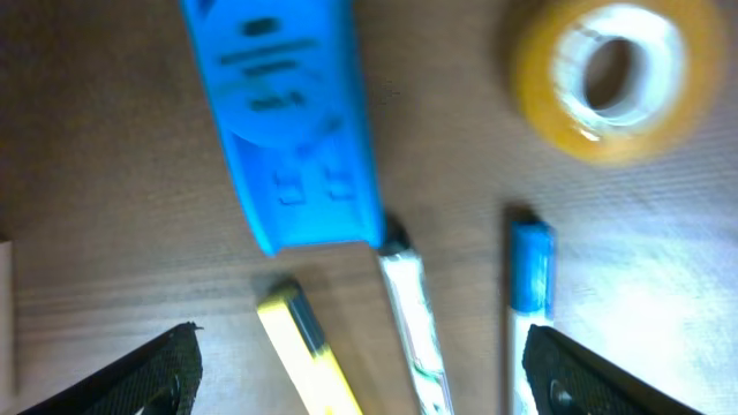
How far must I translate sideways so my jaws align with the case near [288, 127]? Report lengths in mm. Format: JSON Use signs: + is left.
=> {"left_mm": 27}
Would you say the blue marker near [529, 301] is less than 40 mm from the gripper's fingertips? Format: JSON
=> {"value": false}
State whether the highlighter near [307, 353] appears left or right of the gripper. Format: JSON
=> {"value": "left"}
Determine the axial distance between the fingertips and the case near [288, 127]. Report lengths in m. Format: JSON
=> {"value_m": 0.059}
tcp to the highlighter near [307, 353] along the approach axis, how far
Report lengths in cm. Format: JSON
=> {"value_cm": 6.0}
